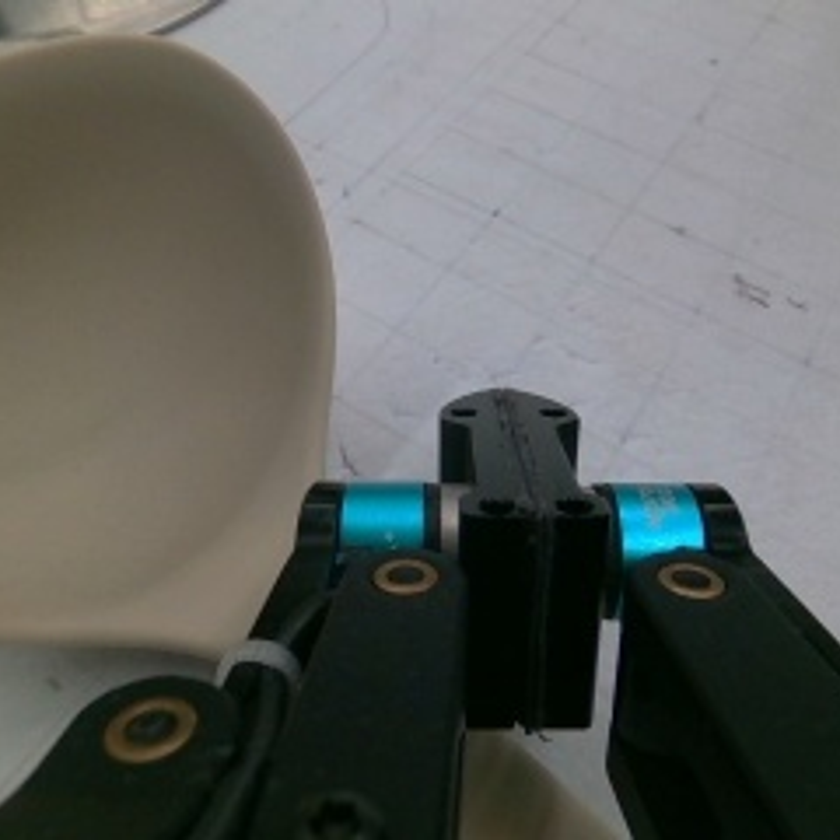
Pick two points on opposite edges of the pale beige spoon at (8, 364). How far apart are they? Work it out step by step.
True span: about 7.2 cm
Endpoints: (8, 54), (8, 638)
Apparent span = 638 - 54 = 584 px
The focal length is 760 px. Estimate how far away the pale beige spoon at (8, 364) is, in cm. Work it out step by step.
Depth = focal length * true span / apparent span = 760 * 7.2 / 584 = 9.4 cm
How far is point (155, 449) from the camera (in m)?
0.118
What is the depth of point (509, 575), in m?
0.074
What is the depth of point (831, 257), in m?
0.165
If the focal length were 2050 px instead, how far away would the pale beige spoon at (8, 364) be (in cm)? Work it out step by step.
Depth = focal length * true span / apparent span = 2050 * 7.2 / 584 = 25.3 cm
